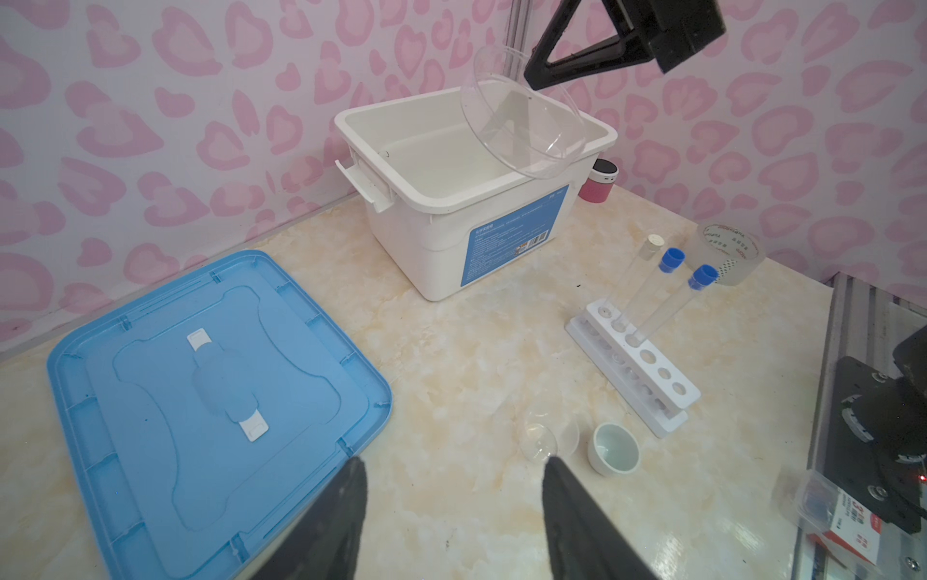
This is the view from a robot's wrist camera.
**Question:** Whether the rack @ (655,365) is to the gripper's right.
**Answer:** yes

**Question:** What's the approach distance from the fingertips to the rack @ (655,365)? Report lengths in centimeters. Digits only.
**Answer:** 22.0

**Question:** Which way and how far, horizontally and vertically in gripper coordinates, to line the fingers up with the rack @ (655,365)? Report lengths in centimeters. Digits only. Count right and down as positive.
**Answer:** (23.0, 14.3)

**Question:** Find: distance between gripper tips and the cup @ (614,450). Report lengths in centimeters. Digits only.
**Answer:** 30.6

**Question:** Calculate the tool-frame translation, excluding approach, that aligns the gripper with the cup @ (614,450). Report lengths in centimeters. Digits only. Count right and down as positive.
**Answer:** (16.9, 19.6)

